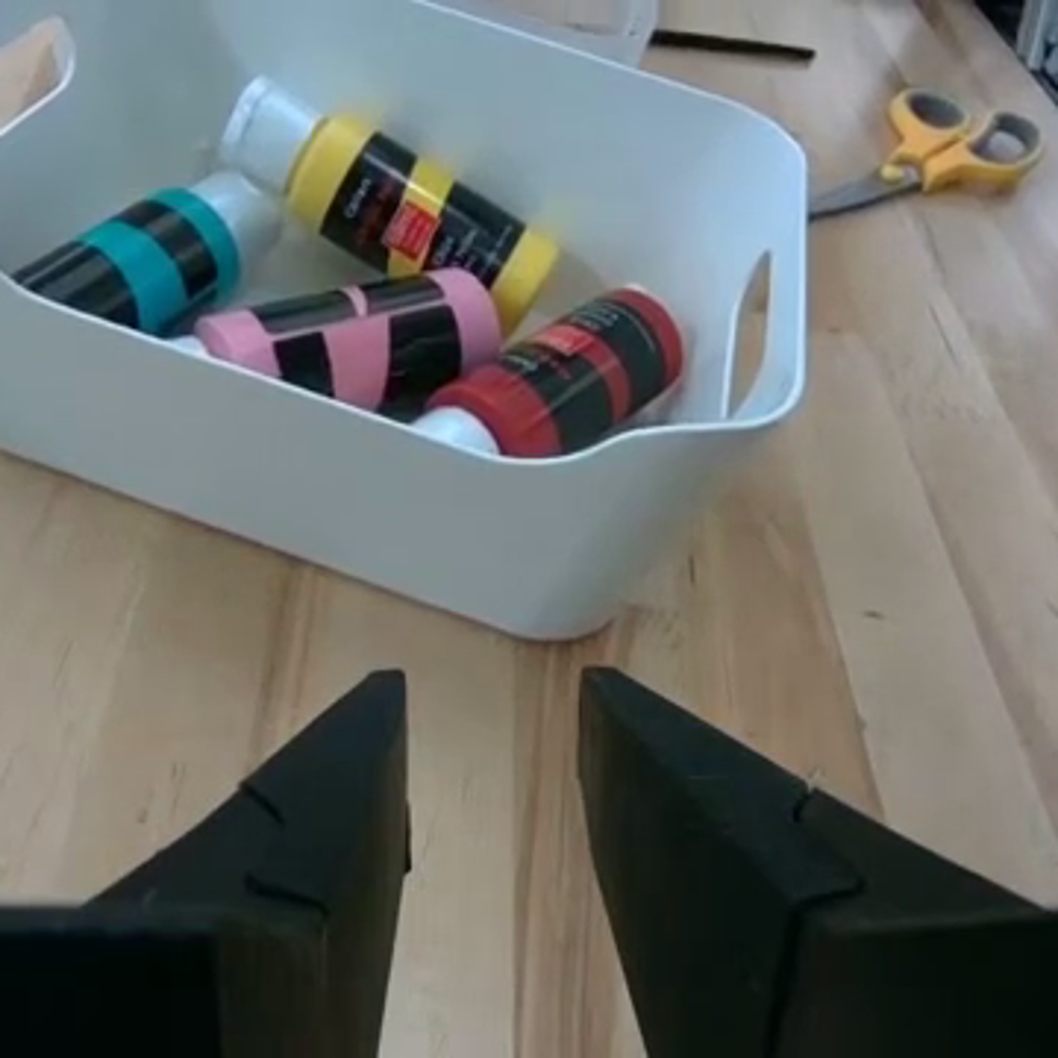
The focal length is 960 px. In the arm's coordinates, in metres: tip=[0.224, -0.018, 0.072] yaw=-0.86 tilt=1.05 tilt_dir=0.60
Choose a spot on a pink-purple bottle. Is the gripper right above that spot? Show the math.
Pink-purple bottle: pixel (368, 342)
Where the gripper would land: (383, 941)
Error right in the picture ~ -0.012 m
Error up in the picture ~ 0.127 m
Picture right, in the arm's axes = (cos(yaw), sin(yaw)) = (cos(-0.86), sin(-0.86)) = (0.652, -0.758)
Picture up, in the arm's axes = (-sin(yaw), cos(yaw)) = (0.758, 0.652)
Move = error right * picture right + error up * picture up = -0.012 * (0.652, -0.758) + 0.127 * (0.758, 0.652) = (0.088, 0.092) m
Target = tip + move = (0.224, -0.018) + (0.088, 0.092) = (0.312, 0.074) m
Length of the move = sqrt(0.088**2 + 0.092**2) = 0.127 m
Lined up (within 0.02 m)? 0.127 >= 0.02, so no
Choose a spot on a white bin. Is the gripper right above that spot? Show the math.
White bin: pixel (630, 163)
Where the gripper would land: (383, 941)
Error right in the picture ~ 0.055 m
Error up in the picture ~ 0.191 m
Picture right, in the arm's axes = (cos(yaw), sin(yaw)) = (cos(-0.86), sin(-0.86)) = (0.652, -0.758)
Picture up, in the arm's axes = (-sin(yaw), cos(yaw)) = (0.758, 0.652)
Move = error right * picture right + error up * picture up = 0.055 * (0.652, -0.758) + 0.191 * (0.758, 0.652) = (0.181, 0.083) m
Target = tip + move = (0.224, -0.018) + (0.181, 0.083) = (0.405, 0.065) m
Length of the move = sqrt(0.181**2 + 0.083**2) = 0.199 m
Lined up (within 0.02 m)? 0.199 >= 0.02, so no
